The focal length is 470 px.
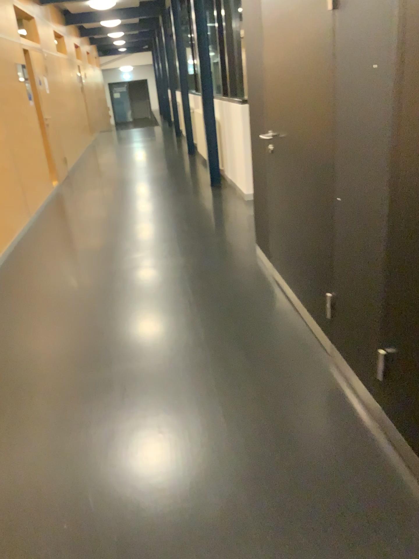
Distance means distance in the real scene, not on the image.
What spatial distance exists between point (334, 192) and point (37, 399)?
176 cm

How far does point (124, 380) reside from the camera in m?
2.44

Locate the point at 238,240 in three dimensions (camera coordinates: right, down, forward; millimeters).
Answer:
(268, -302, 4273)

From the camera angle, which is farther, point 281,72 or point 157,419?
point 281,72

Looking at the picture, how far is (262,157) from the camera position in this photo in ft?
10.6

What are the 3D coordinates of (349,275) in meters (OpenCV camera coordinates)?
(0.62, 0.01, 2.08)

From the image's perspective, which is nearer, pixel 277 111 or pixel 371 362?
pixel 371 362

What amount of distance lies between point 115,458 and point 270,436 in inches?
25.4

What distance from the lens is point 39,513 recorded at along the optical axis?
1709mm

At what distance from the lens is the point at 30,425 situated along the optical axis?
217 cm

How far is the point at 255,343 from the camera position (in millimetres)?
2652

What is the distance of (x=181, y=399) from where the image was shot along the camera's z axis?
2.24m

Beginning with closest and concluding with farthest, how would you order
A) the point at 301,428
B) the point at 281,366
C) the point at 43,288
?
the point at 301,428 < the point at 281,366 < the point at 43,288

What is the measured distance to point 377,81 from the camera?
158 cm

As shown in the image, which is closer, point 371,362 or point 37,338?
point 371,362

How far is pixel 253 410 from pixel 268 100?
1873 millimetres

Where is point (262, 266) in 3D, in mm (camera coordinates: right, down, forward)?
(419, -55, 3678)

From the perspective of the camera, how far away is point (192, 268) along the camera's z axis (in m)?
3.76

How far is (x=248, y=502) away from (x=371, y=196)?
1195 millimetres

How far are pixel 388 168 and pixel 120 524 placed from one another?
5.01 ft

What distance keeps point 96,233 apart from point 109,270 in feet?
3.76

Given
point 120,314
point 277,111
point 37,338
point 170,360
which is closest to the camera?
point 170,360

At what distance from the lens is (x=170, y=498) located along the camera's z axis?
171 cm
